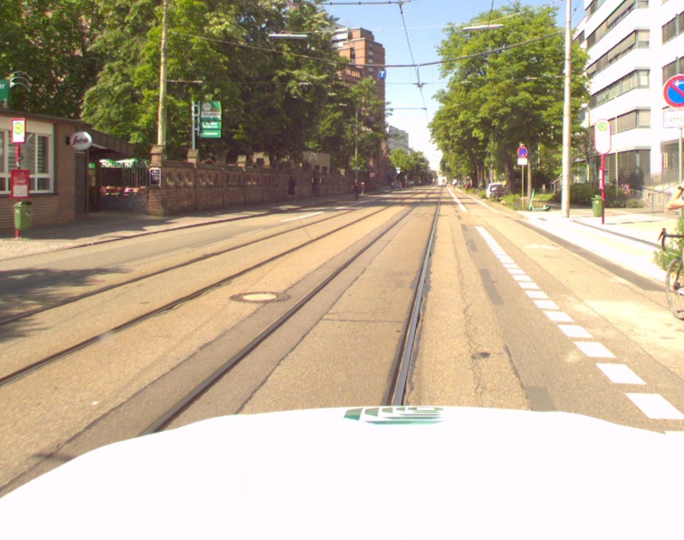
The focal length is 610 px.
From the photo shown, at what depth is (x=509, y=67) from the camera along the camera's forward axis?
3187 centimetres

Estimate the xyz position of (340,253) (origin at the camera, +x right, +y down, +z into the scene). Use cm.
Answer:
(2, -36, 1253)

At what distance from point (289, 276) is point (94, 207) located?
18.3 metres

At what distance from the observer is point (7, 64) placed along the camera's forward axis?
43705mm

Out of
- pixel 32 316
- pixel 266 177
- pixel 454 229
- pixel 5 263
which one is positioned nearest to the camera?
pixel 32 316

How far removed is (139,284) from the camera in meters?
9.24

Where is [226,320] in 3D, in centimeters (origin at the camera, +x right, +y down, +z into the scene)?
(-119, 49, 675)

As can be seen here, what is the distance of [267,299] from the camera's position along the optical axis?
7794 mm

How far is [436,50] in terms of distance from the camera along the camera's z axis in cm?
3902

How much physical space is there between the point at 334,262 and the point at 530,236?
25.1 ft

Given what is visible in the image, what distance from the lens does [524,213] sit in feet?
89.3

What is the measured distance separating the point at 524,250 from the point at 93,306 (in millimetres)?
8803

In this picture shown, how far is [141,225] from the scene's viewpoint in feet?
66.0

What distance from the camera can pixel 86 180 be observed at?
74.1ft

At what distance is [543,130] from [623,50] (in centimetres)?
2252

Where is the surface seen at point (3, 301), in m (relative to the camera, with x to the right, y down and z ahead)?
(-4.15, 0.33, 8.06)

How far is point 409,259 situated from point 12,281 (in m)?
6.45

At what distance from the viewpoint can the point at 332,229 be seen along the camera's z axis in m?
18.5

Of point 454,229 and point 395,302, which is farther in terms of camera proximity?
point 454,229

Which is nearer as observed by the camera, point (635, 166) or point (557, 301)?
point (557, 301)

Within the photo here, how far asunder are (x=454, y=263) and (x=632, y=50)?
43007 millimetres

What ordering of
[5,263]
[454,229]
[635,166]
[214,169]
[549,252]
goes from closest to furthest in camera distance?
[5,263]
[549,252]
[454,229]
[214,169]
[635,166]

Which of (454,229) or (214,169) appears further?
(214,169)
